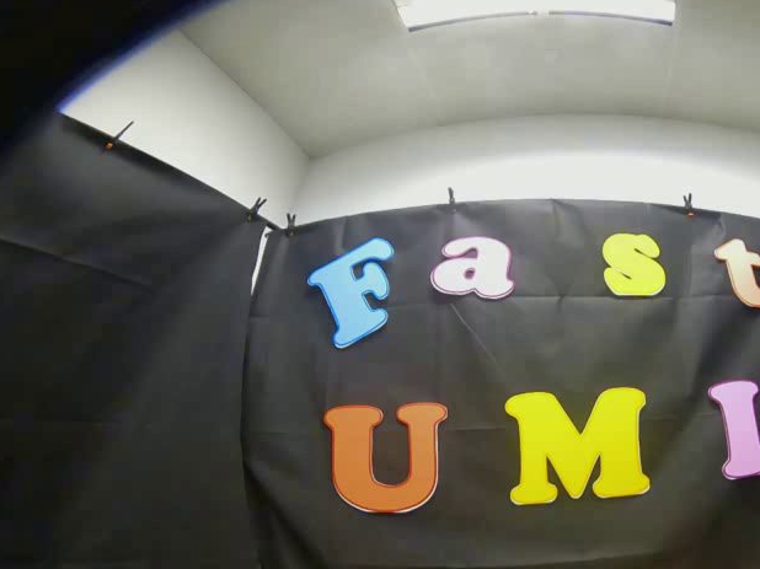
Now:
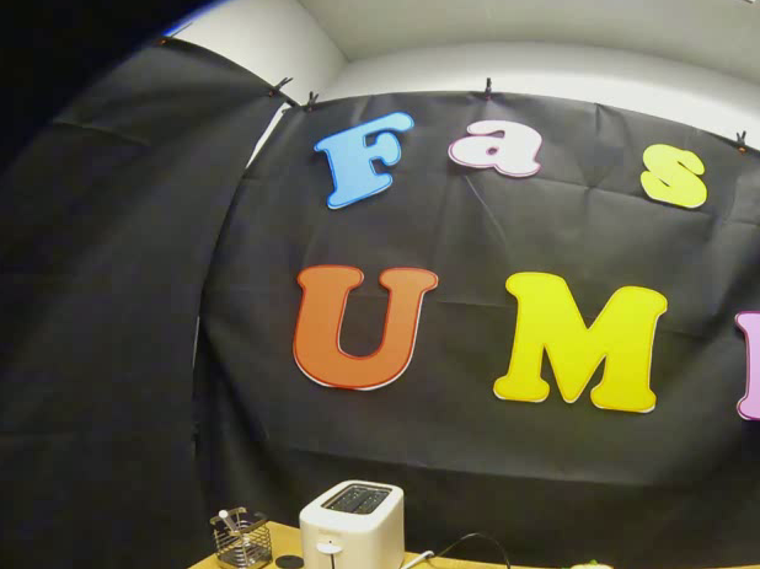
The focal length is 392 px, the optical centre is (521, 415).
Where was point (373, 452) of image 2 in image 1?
[417, 561]
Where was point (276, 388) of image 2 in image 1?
[324, 516]
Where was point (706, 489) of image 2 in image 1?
[710, 546]
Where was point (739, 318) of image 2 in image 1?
[712, 392]
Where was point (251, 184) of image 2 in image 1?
[258, 323]
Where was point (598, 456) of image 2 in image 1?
[610, 537]
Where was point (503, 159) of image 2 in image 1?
[480, 281]
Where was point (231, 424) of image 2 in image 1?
[288, 546]
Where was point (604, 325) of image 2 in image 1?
[594, 428]
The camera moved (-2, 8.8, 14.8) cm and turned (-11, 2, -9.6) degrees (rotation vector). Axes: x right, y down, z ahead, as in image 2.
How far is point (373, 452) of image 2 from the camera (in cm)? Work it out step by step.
Same point in image 1: (417, 561)
Lens distortion: too large to triangulate
Depth ≈ 74.5 cm
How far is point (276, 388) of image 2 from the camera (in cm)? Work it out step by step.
Same point in image 1: (324, 516)
Lens distortion: too large to triangulate
Depth ≈ 71.1 cm
